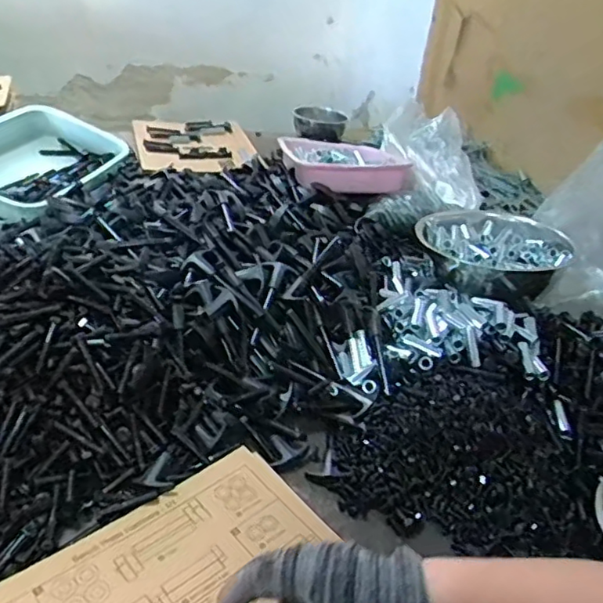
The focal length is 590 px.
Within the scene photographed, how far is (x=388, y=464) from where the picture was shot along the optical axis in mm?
652

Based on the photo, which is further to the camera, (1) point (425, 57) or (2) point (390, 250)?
(1) point (425, 57)

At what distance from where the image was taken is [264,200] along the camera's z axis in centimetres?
114.7

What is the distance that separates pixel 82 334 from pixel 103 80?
2.302 meters

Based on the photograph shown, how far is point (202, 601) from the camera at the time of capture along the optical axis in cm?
50.9

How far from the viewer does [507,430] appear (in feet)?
2.214

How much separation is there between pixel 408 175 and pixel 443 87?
0.989 meters

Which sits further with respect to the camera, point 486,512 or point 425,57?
point 425,57

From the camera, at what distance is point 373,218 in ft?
3.831

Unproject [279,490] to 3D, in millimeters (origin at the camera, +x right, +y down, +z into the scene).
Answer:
(-23, 197, 618)

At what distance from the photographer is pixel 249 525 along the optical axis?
1.911 feet

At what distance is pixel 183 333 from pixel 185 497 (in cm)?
20.8

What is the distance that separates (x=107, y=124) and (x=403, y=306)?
2176 mm

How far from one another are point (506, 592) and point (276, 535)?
0.251 m

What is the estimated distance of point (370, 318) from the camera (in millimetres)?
790

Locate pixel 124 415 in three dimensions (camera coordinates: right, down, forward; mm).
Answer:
(-193, 124, 646)

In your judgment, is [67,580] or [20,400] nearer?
[67,580]

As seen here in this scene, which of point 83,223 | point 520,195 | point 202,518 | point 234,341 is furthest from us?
point 520,195

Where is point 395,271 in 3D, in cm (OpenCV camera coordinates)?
(14.6, -4.7, 91.7)

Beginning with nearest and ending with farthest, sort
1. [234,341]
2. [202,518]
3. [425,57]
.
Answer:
[202,518] < [234,341] < [425,57]

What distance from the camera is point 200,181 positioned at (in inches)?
47.72

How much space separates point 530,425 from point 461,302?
0.197 meters

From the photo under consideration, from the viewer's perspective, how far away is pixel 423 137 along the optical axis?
145.7cm
